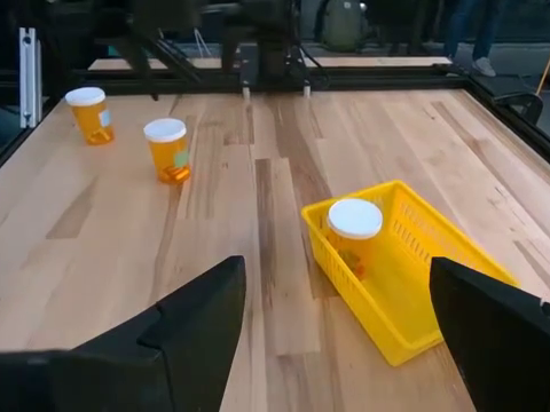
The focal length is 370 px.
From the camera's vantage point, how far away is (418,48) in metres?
2.77

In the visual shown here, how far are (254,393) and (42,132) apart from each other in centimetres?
49.8

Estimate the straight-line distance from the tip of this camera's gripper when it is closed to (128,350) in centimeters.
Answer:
6.4

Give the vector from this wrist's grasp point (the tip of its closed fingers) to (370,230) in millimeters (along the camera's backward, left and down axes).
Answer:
(-184, -56, 1)

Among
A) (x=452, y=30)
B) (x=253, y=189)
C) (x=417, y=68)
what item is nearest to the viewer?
(x=253, y=189)

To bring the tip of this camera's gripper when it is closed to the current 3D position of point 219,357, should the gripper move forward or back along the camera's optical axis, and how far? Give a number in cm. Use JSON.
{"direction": "back", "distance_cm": 2.3}

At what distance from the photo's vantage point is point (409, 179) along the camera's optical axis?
462 millimetres

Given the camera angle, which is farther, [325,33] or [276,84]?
[325,33]

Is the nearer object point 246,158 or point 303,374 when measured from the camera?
point 303,374

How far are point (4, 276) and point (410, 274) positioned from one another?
37.2 cm

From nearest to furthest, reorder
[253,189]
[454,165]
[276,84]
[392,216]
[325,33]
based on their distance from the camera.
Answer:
[392,216], [253,189], [454,165], [276,84], [325,33]

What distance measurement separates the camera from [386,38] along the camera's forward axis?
2984 millimetres

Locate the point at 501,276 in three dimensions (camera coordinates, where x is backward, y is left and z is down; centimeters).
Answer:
(-27.0, -17.4, 5.4)

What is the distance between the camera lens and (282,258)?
1.191 ft

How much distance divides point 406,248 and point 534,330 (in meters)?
0.32

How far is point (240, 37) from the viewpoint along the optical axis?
0.35m

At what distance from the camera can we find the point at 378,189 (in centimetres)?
35.5

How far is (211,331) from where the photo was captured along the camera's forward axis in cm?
7.9

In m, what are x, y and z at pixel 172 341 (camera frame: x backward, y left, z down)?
(-0.064, 0.017, 0.023)

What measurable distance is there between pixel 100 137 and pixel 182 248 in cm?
25.2

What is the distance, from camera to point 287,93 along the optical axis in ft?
2.21

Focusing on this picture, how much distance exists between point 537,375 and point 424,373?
239mm

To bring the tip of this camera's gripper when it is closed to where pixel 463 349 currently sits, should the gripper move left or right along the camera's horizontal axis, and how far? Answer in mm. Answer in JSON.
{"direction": "right", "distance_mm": 24}

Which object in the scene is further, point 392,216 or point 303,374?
point 392,216

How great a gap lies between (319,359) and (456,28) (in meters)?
3.10

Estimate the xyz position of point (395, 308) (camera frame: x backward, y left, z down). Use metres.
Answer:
(-0.313, -0.105, 0.089)

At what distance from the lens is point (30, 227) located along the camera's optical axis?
1.332 feet
